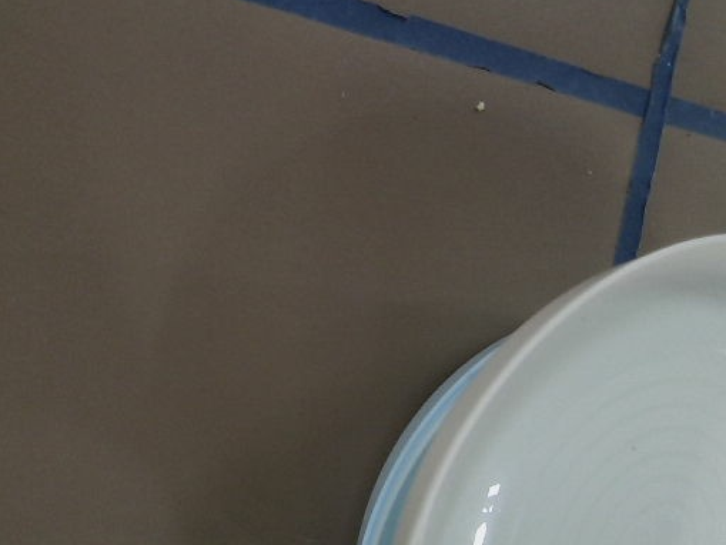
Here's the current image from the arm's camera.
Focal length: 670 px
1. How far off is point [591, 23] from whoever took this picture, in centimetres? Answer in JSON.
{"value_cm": 22.4}
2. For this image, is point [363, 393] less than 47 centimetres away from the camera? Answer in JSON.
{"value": true}
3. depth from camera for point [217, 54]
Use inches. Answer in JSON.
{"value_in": 7.2}
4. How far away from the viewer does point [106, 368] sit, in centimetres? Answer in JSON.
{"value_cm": 17.9}
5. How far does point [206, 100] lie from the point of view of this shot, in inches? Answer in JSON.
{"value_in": 7.2}
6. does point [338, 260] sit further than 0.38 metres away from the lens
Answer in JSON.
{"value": false}
